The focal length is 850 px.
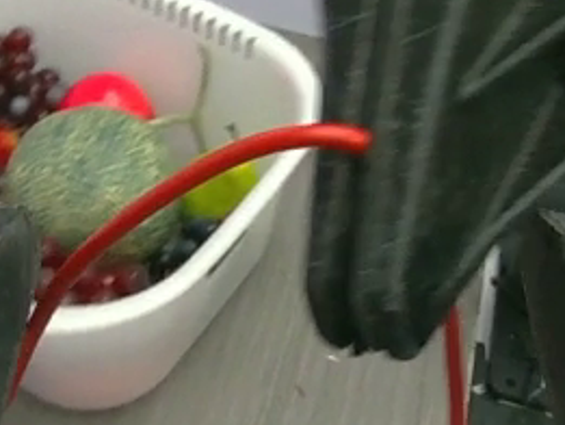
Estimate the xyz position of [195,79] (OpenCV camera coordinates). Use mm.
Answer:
(-66, -102, 645)

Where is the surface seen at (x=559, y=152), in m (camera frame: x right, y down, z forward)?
(0.046, -0.010, 0.141)

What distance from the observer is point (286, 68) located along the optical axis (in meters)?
0.58

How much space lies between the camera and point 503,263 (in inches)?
25.40

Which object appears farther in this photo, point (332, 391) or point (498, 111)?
point (332, 391)

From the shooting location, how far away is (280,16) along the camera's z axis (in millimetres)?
888

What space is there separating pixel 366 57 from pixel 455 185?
0.86 inches

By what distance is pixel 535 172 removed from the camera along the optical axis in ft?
0.46

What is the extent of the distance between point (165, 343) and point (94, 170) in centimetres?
11.7

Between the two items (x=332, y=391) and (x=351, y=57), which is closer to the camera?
(x=351, y=57)

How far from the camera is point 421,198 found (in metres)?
0.11

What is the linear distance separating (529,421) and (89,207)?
0.33 metres

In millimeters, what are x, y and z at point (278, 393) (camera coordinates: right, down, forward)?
(-3, 120, 586)

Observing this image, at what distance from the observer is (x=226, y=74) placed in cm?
62.4

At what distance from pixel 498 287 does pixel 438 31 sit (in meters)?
0.55

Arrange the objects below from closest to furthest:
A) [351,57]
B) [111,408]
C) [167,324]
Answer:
[351,57] → [167,324] → [111,408]

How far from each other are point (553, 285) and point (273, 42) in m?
0.48

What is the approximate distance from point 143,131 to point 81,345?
172mm

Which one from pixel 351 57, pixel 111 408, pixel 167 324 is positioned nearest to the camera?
pixel 351 57

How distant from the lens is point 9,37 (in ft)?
2.25

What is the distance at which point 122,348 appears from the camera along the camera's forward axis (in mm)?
486

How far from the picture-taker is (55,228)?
0.55 metres
